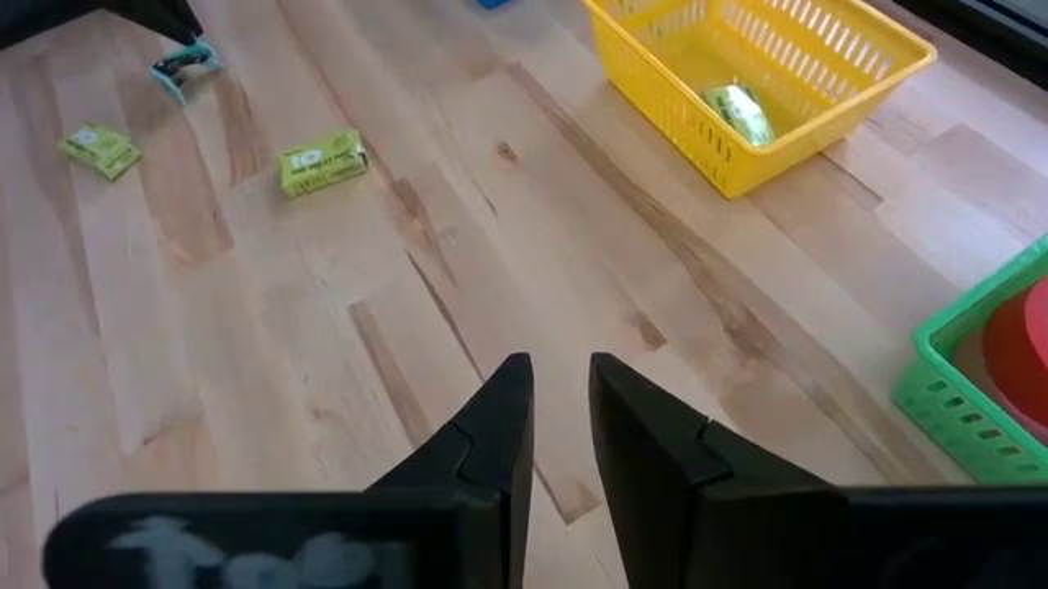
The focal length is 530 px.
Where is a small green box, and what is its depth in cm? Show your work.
Pixel: (318, 164)
Edge pixels: (281, 177), (363, 148)
Apparent size = √((363 - 281)² + (177 - 148)²) = 87 px
Actual size ≈ 5.3 cm
Distance from the camera = focal length × actual size / apparent size = 530 × 5.3 / 87 = 32.3 cm
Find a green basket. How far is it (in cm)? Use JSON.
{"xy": [958, 416], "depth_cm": 19.8}
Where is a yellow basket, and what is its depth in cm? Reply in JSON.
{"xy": [821, 54], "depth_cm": 30.2}
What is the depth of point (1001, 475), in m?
0.20
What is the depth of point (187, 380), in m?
0.28
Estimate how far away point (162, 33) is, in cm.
36.9
